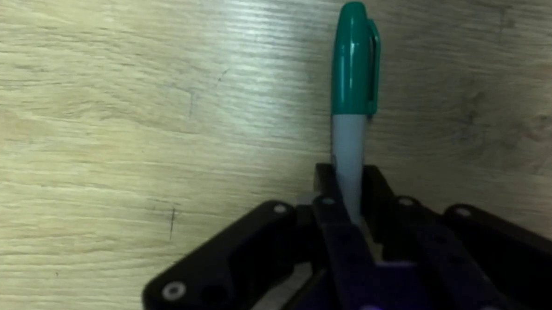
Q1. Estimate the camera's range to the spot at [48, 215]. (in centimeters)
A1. 18 centimeters

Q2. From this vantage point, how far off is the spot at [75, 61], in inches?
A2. 7 inches

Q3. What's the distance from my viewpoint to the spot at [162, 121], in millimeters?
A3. 179 millimeters

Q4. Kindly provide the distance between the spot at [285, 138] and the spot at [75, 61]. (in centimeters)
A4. 12 centimeters

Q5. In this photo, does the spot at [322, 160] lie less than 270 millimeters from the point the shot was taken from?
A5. Yep

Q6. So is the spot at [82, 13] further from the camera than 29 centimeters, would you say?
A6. Nope

